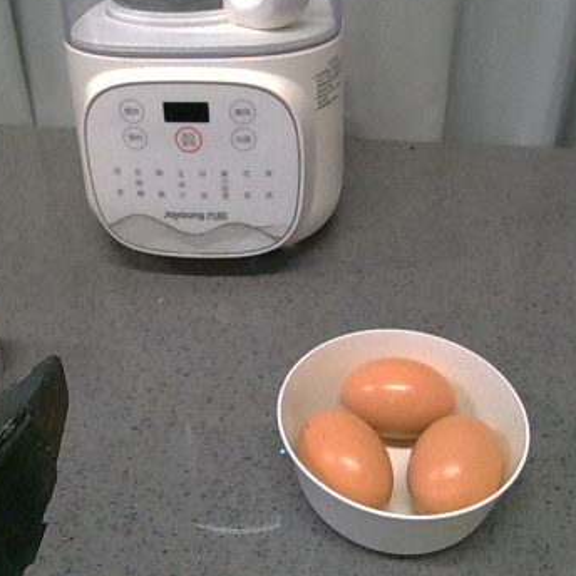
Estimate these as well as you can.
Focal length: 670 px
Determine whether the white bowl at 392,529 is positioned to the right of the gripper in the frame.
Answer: yes
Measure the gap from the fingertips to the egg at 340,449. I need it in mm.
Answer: 226 mm
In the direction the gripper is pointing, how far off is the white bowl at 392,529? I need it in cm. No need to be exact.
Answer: 11 cm
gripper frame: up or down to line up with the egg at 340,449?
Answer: down
